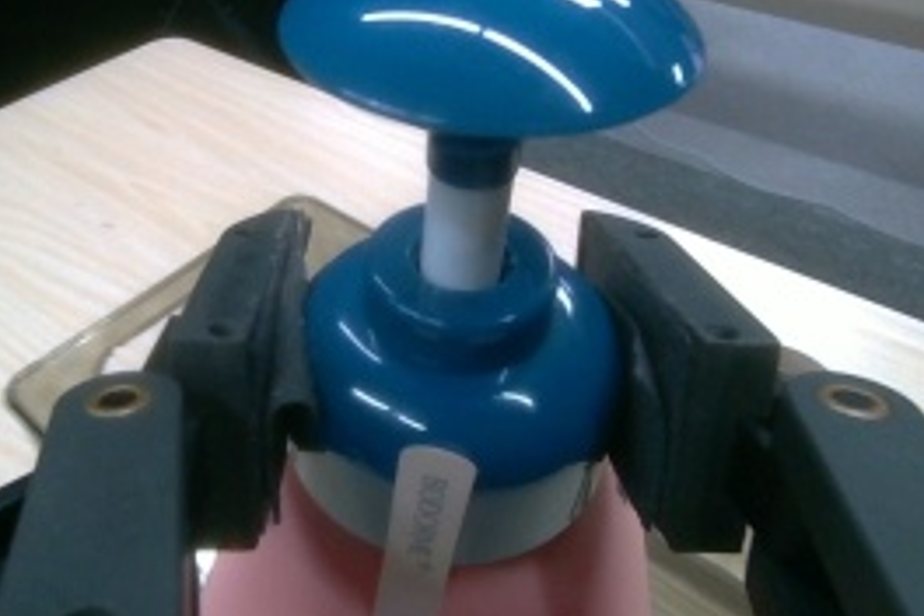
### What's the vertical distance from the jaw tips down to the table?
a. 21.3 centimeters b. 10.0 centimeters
a.

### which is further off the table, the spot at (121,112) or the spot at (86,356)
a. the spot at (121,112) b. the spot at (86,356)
b.

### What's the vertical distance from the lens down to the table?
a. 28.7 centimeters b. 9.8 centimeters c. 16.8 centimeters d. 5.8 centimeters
a.

